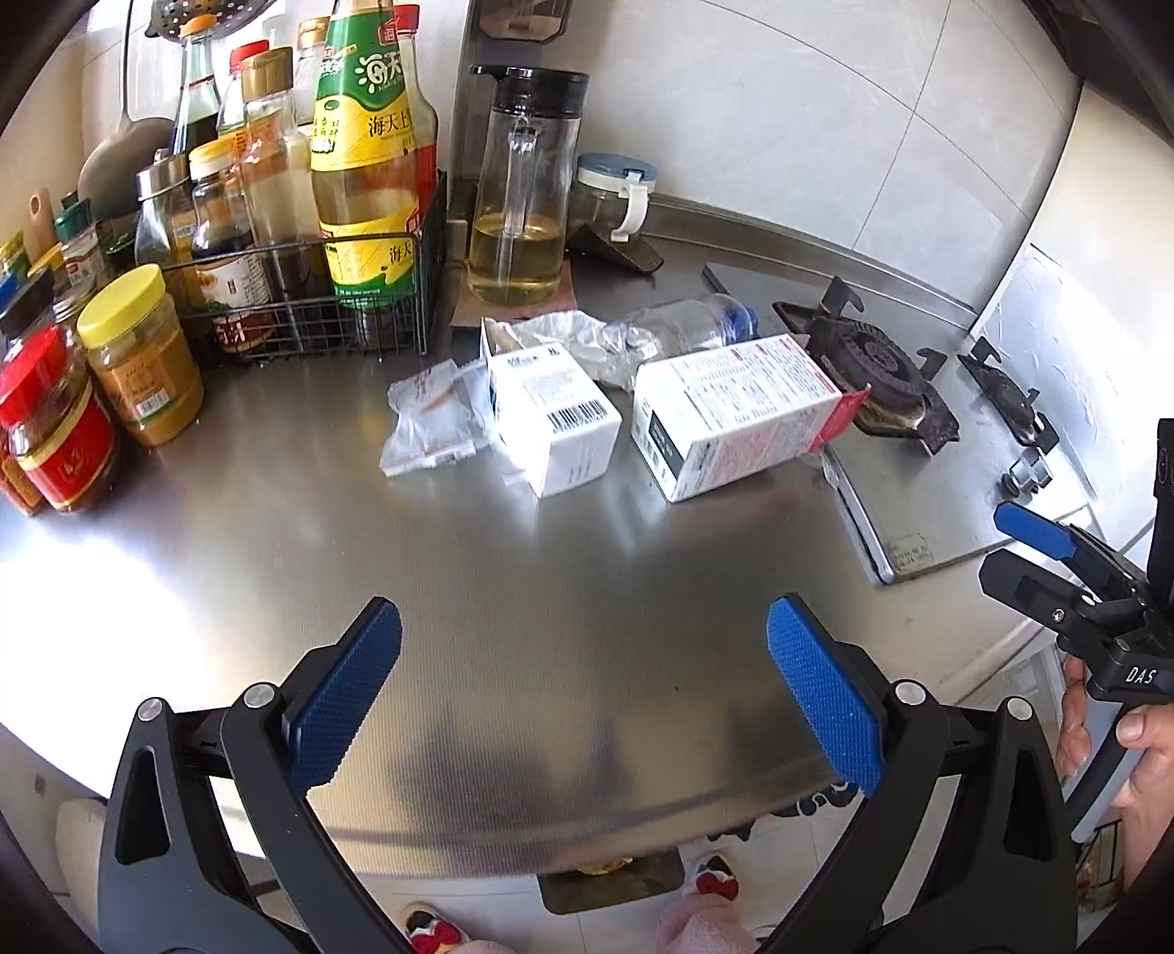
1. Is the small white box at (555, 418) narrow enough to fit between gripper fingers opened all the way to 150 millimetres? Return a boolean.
true
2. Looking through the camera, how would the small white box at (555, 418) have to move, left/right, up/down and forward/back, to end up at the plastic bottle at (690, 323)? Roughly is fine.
right: 80 millimetres; up: 67 millimetres; forward: 47 millimetres
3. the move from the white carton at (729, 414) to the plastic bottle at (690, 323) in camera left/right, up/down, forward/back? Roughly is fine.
left: 7 millimetres; up: 64 millimetres; forward: 48 millimetres
